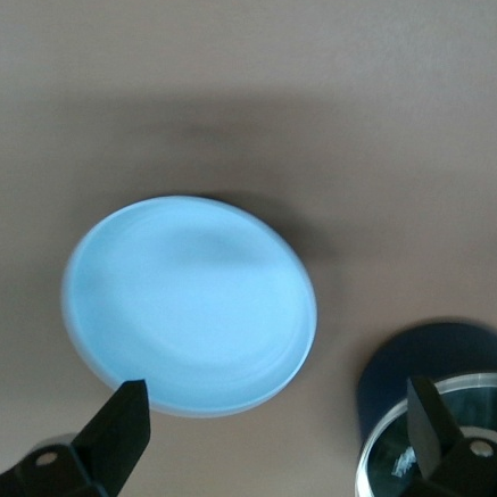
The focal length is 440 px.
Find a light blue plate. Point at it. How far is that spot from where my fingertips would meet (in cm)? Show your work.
Where the fingertips would meet: at (278, 386), depth ~ 16.4 cm
Light blue plate: at (188, 305), depth ~ 37.8 cm
Forward = object depth - fingertip depth = 37.8 - 16.4 = 21.4 cm
Right of the fingertips ~ -9.2 cm
Down from the fingertips ~ 0.9 cm
Total distance = sqrt(forward**2 + right**2 + down**2) = sqrt(21.4**2 + (-9.2)**2 + 0.9**2) = 23.3 cm
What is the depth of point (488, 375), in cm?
28.6
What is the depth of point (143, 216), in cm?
34.6
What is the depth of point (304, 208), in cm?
35.2
